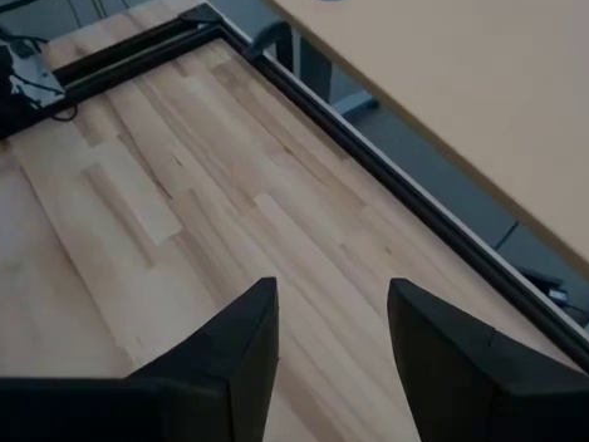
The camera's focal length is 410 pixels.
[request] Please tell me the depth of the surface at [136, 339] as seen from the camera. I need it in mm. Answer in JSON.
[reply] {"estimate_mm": 457}
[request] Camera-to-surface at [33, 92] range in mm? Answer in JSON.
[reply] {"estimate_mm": 618}
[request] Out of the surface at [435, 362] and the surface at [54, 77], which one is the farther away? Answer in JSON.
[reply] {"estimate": "surface at [54, 77]"}
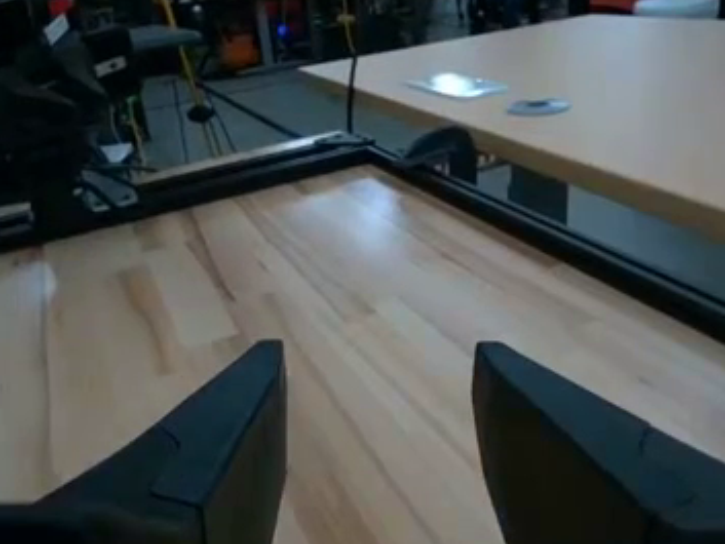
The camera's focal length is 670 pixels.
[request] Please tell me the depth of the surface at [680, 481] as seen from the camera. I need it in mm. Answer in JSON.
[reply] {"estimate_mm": 66}
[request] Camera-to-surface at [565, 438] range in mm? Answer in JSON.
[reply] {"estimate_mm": 77}
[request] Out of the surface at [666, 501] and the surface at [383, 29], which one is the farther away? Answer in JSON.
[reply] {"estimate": "surface at [383, 29]"}
